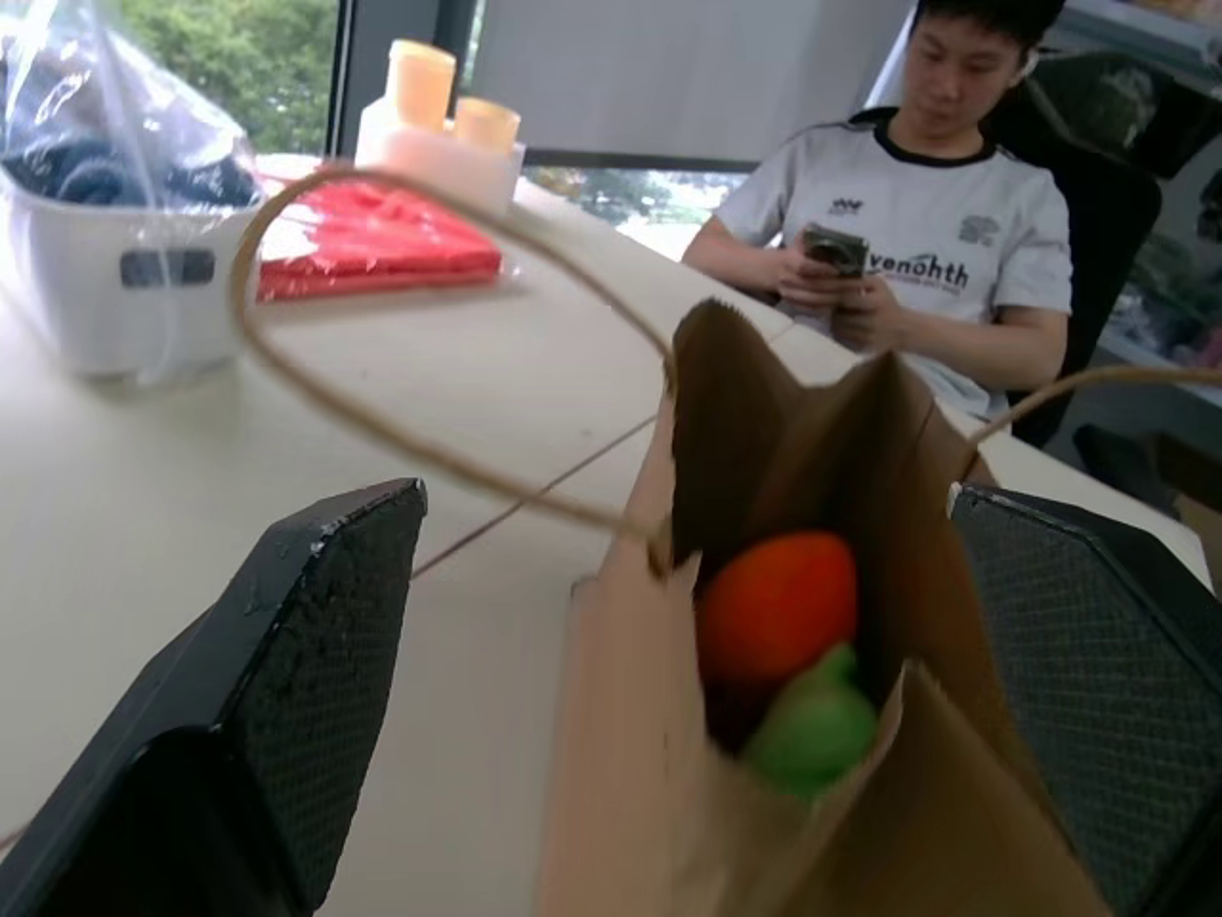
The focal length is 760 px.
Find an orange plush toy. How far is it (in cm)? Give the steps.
Location: (778, 606)
Edge pixels: (773, 539), (780, 680)
Span in pixels = √((780 − 773)² + (680 − 539)²) = 141 px
Physical span ≈ 5.0 cm
Distance from the camera = focal length × physical span / span in pixels = 760 × 5.0 / 141 = 27.0 cm
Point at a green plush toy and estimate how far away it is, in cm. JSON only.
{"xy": [816, 734], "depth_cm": 23.5}
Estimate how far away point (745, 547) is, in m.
0.31
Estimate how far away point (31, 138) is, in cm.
32.9
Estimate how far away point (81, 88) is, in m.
0.34
